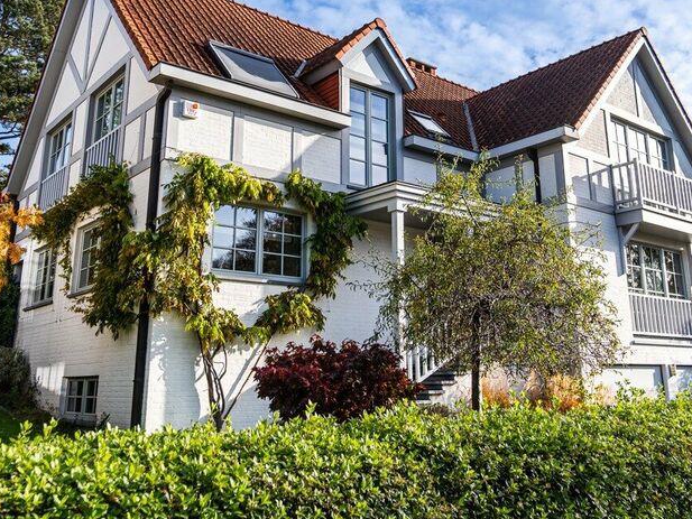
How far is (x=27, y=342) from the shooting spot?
1643cm

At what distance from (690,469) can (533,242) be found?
399 centimetres

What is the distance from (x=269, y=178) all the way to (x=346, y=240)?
6.03 feet

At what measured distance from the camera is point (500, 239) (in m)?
9.49

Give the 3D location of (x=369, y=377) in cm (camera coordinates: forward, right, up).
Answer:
(1073, 36, -174)

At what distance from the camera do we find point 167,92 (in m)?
12.2

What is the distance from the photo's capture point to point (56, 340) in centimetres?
1473

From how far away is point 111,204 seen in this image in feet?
41.5

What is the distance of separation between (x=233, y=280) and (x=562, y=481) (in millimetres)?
7952

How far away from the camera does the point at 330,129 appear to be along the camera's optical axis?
1418cm

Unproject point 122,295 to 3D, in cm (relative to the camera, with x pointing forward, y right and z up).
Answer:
(1161, -359, -56)

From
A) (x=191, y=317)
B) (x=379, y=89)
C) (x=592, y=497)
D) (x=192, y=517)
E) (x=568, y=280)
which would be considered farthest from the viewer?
(x=379, y=89)

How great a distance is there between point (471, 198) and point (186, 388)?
5460 millimetres

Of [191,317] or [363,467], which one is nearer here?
[363,467]

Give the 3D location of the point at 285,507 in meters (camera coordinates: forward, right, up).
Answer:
(4.14, -0.34, -1.39)

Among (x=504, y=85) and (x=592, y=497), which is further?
(x=504, y=85)

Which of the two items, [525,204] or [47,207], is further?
[47,207]

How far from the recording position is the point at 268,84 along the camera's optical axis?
1352 cm

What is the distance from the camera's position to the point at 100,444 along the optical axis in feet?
14.2

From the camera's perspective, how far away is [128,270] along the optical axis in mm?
11773

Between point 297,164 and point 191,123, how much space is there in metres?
2.22

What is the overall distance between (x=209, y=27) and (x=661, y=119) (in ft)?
40.4

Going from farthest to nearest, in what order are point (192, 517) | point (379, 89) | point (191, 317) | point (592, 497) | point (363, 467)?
point (379, 89) > point (191, 317) > point (592, 497) > point (363, 467) > point (192, 517)
